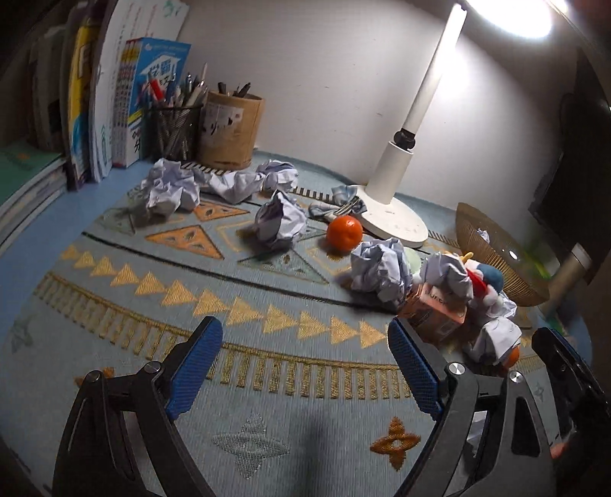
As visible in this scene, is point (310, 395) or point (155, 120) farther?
point (155, 120)

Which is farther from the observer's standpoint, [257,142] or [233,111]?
[257,142]

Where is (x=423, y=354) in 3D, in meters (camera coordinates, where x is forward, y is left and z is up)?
(0.077, -0.047, -0.039)

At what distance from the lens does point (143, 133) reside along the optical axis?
280 millimetres

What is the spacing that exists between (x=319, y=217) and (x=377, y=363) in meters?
0.201

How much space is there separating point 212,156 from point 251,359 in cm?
30.6

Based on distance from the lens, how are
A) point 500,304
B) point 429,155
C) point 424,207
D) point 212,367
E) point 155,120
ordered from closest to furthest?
1. point 212,367
2. point 500,304
3. point 155,120
4. point 429,155
5. point 424,207

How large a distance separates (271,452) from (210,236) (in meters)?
0.196

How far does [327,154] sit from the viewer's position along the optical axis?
1.342 ft

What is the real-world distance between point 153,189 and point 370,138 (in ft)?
1.199

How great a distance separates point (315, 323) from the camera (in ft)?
0.599

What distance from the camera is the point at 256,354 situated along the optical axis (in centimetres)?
14.8

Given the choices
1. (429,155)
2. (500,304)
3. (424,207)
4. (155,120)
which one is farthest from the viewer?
(424,207)

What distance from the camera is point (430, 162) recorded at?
0.397m

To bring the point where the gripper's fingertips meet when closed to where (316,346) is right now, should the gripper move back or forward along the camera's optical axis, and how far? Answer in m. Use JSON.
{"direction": "forward", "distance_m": 0.036}

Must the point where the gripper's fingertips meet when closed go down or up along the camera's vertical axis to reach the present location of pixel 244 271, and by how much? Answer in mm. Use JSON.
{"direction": "up", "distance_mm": 20}

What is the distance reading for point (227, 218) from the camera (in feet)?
0.827

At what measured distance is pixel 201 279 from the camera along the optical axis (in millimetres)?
181

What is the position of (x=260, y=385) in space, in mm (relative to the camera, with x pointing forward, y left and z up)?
(132, 27, -84)

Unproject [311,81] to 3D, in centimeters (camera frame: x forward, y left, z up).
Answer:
(32.2, -1.6, 29.8)

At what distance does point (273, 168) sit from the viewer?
0.297m

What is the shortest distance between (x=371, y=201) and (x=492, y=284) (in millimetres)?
238

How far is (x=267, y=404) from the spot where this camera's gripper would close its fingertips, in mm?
62

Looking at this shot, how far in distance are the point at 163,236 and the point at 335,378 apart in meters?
0.199

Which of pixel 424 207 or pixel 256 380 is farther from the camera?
pixel 424 207

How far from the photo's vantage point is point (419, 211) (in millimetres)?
448

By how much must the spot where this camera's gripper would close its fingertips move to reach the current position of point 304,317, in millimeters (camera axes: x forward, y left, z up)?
(54, -1, -15)
